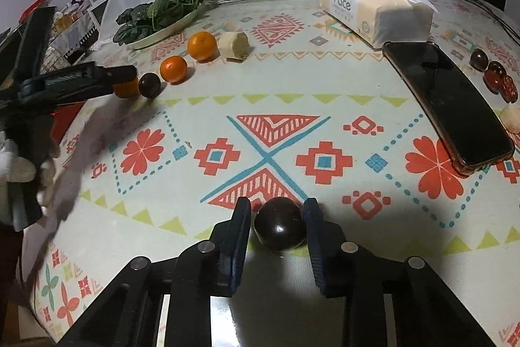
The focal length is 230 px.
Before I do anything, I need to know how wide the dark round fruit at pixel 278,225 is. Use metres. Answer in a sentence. The dark round fruit at pixel 278,225 is roughly 0.025 m across.
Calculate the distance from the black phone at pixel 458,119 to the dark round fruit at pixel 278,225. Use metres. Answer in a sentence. The vector from the black phone at pixel 458,119 to the dark round fruit at pixel 278,225 has a length of 0.155 m.
